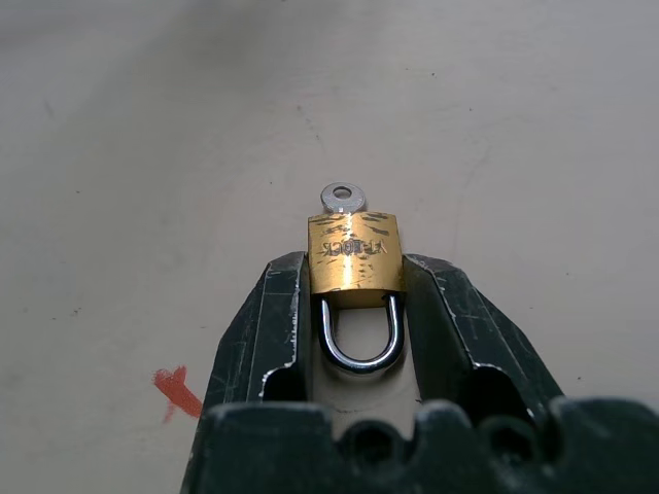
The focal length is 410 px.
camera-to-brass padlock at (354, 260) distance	4 inches.
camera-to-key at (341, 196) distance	5 inches.
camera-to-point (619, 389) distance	3 inches.
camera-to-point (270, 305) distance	3 inches.
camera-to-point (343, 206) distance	5 inches.
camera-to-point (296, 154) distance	5 inches.
